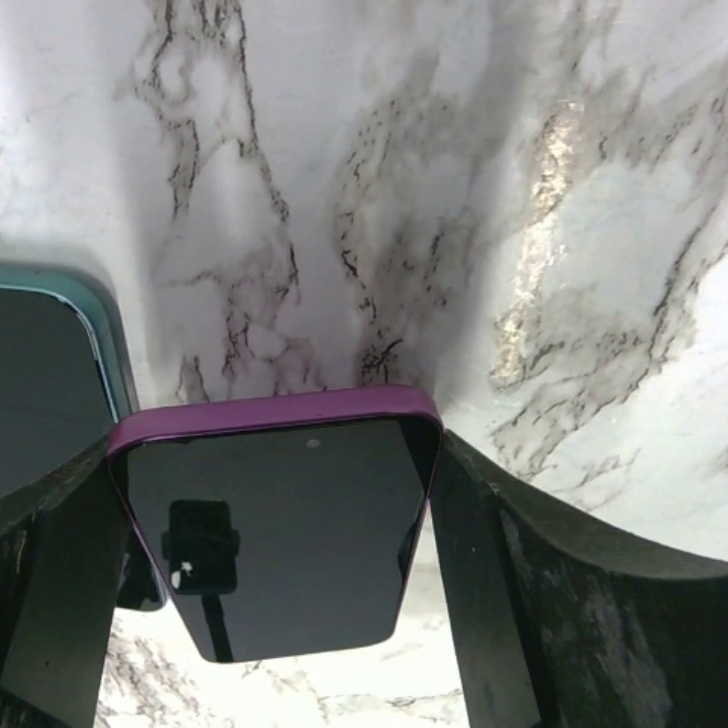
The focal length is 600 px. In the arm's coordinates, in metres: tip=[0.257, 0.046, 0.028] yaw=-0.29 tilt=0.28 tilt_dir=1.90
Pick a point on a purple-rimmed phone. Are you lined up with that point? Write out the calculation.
Purple-rimmed phone: at (275, 531)
Where the gripper would land: (284, 445)
Error right in the image ≈ -0.001 m
Error up in the image ≈ -0.023 m
Image right, in the arm's axes = (cos(yaw), sin(yaw)) = (cos(-0.29), sin(-0.29)) = (0.958, -0.286)
Image up, in the arm's axes = (-sin(yaw), cos(yaw)) = (0.286, 0.958)
Move = error right · image right + error up · image up = -0.001 · (0.958, -0.286) + (-0.023) · (0.286, 0.958) = (-0.008, -0.022) m
Goal = tip + move = (0.257, 0.046) + (-0.008, -0.022) = (0.249, 0.024) m
Distance to move = √((-0.008)² + (-0.022)²) = 0.023 m
Lined up (within 0.02 m)? 0.023 ≥ 0.02, so no
